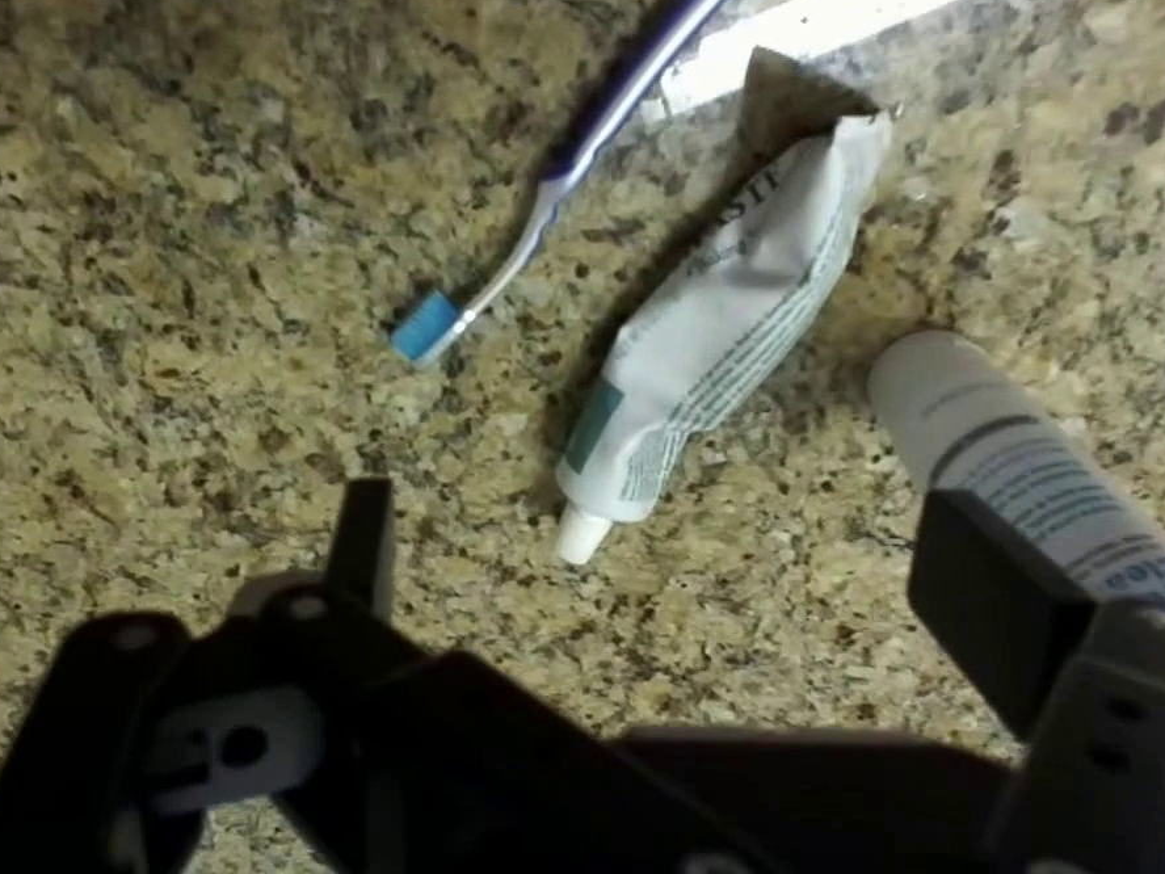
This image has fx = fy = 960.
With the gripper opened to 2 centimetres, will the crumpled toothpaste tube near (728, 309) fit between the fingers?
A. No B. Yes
A. No
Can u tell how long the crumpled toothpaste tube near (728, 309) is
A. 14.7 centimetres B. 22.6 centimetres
A. 14.7 centimetres
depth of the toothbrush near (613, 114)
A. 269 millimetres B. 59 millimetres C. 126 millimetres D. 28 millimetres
A. 269 millimetres
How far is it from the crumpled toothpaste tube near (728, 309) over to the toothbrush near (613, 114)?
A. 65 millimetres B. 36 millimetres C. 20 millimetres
A. 65 millimetres
